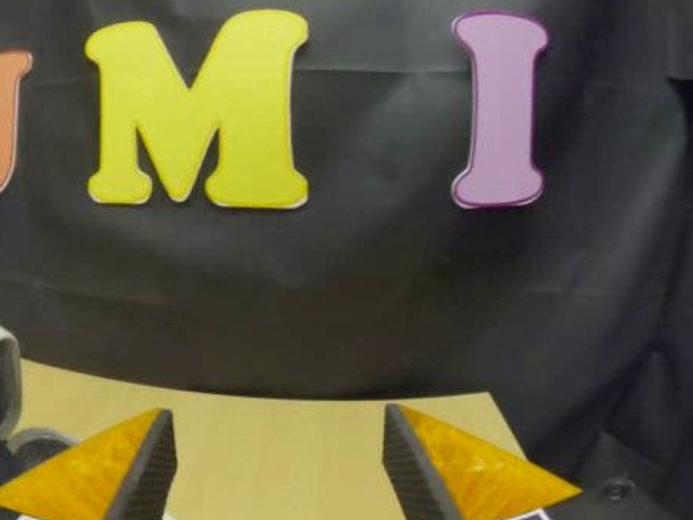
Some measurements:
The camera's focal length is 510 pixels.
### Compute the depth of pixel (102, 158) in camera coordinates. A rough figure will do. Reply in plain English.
The estimated depth of pixel (102, 158) from the camera is 71 cm.

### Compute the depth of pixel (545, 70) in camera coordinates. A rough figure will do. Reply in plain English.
The estimated depth of pixel (545, 70) from the camera is 68 cm.

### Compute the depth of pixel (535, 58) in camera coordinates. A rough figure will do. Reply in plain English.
The estimated depth of pixel (535, 58) from the camera is 68 cm.

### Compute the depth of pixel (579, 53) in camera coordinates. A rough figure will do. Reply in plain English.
The estimated depth of pixel (579, 53) from the camera is 68 cm.

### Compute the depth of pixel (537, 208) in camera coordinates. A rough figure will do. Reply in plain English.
The estimated depth of pixel (537, 208) from the camera is 75 cm.

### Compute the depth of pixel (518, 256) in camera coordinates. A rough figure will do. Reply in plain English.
The estimated depth of pixel (518, 256) from the camera is 77 cm.

